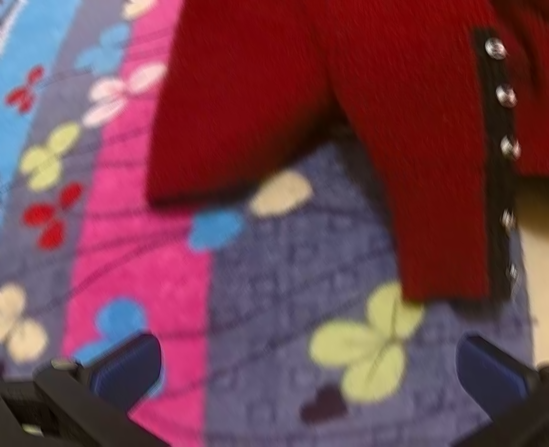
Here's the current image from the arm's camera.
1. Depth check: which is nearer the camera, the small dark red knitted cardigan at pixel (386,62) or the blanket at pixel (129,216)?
the small dark red knitted cardigan
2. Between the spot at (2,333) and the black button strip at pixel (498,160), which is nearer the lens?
the black button strip at pixel (498,160)
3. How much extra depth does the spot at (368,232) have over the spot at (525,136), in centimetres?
4.4 cm
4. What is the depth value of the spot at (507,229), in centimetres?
23.4 cm
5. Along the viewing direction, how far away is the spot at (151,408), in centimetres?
27.1 cm
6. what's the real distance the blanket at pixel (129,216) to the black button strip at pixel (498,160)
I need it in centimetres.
25.6 cm
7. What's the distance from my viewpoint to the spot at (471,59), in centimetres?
25.3 cm
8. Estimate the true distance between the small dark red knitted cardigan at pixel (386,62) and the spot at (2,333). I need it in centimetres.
34.6 cm
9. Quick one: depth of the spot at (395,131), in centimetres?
26.1 cm
